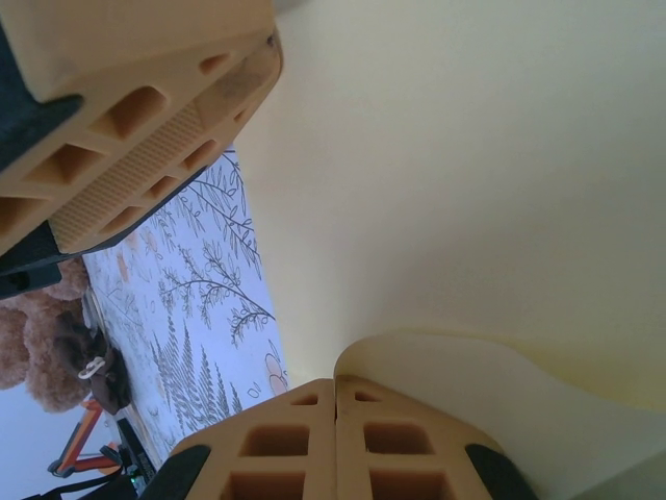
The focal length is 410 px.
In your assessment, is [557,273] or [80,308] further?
[80,308]

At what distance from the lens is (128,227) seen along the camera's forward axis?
107mm

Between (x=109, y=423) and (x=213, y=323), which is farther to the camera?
(x=109, y=423)

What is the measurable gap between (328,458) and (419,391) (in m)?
0.024

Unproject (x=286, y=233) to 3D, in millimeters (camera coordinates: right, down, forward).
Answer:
(-11, -4, 99)

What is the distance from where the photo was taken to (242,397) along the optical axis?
15.1cm

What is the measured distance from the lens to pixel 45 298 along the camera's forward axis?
41.5cm

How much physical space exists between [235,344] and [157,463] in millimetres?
295

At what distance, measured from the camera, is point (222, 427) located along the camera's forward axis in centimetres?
7.0

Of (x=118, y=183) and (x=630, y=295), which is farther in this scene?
(x=118, y=183)

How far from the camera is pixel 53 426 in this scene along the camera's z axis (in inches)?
24.39

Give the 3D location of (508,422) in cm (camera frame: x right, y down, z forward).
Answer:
(2.7, 2.7, 6.3)

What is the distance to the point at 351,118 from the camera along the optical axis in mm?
73

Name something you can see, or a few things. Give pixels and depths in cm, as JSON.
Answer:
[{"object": "sheet", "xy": [469, 188], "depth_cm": 5.9}]

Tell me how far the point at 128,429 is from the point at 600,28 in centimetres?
52.7

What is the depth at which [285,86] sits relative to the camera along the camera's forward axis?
8.5 centimetres

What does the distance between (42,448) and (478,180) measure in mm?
788

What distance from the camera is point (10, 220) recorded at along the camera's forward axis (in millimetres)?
60
